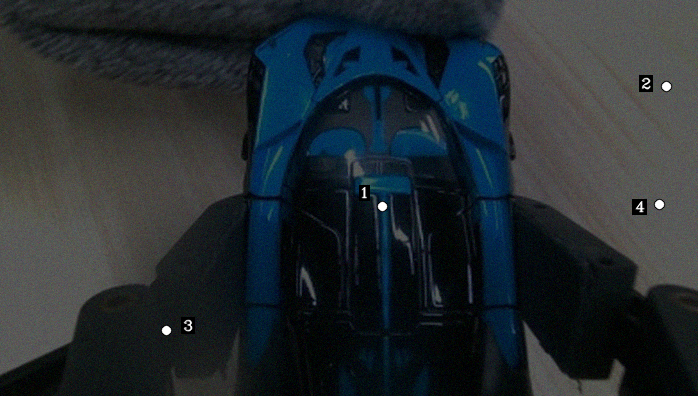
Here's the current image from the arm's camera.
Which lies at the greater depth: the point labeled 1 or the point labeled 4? The point labeled 4 is further.
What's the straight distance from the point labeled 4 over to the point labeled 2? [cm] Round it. approx 6 centimeters
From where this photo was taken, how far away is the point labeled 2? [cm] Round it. It's 17 centimeters away.
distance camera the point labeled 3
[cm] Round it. About 6 centimeters from the camera.
